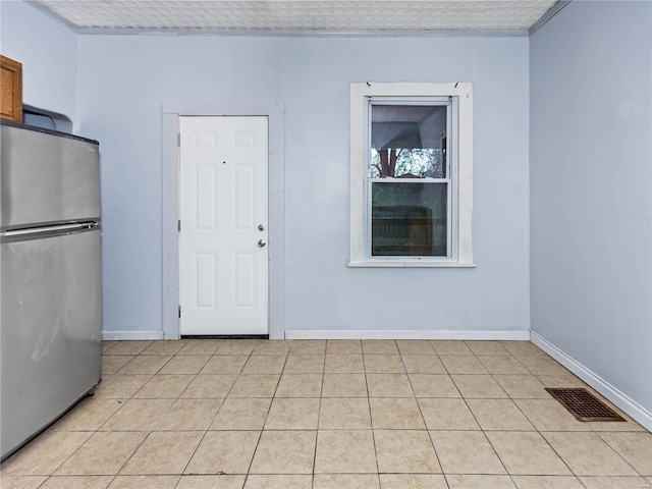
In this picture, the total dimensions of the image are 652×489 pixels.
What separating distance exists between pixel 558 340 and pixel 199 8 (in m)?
3.96

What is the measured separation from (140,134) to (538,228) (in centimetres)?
369

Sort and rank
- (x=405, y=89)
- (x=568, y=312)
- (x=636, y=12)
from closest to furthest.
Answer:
(x=636, y=12)
(x=568, y=312)
(x=405, y=89)

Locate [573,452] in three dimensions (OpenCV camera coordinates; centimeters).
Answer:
(123, 104, 200)

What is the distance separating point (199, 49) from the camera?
3656 mm

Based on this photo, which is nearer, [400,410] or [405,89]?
[400,410]

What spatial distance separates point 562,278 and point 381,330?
157 cm

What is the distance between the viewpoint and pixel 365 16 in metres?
3.35

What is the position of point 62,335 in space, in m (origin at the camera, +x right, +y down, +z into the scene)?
(-1.47, 0.51, 2.23)

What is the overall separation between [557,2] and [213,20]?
279 centimetres

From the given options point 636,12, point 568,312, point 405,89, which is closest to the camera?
point 636,12

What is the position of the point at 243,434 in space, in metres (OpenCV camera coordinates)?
(-0.44, 1.03, 2.16)

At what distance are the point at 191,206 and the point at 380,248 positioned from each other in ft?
5.97

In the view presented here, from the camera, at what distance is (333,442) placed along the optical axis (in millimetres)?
2080

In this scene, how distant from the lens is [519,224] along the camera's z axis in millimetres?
3695

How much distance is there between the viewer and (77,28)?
3.61 meters

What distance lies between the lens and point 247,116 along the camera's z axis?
145 inches

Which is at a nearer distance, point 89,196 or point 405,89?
point 89,196

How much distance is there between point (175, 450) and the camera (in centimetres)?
202

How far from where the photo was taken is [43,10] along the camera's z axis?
3240mm

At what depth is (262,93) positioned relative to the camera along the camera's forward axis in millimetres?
3672

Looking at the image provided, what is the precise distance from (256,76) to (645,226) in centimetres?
316

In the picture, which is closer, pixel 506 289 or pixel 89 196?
pixel 89 196
